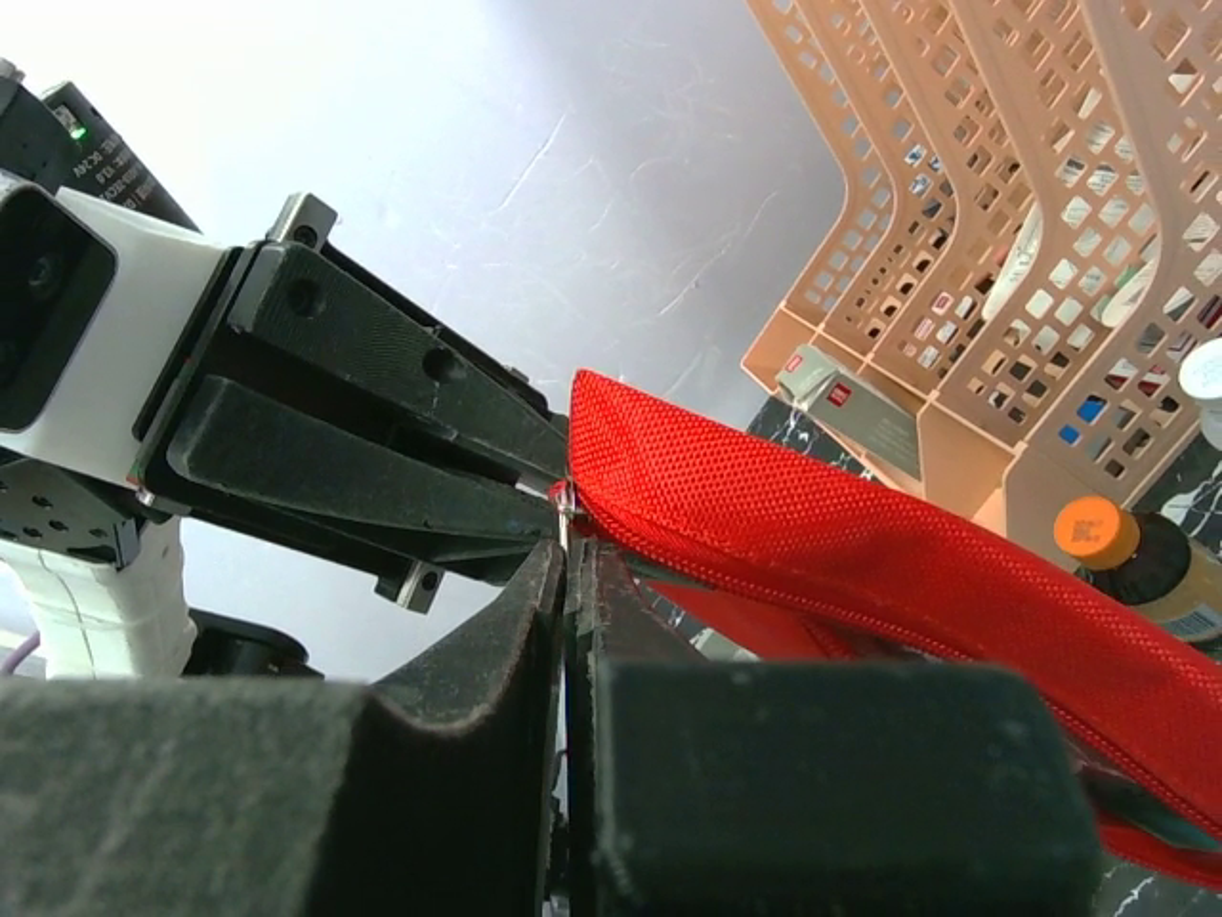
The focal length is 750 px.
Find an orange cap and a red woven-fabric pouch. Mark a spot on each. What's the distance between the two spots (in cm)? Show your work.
Orange cap: pixel (1096, 533), depth ≈ 31.7 cm
Red woven-fabric pouch: pixel (812, 554), depth ≈ 13.9 cm
Gap in the image plane ≈ 17.0 cm
Depth gap = 31.7 - 13.9 = 17.8 cm
Total distance = √(gap in the image plane² + depth gap²) = √(17.0² + 17.8²) = 24.6 cm
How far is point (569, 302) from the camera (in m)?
0.748
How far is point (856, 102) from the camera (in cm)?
52.7
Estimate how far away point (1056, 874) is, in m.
0.029
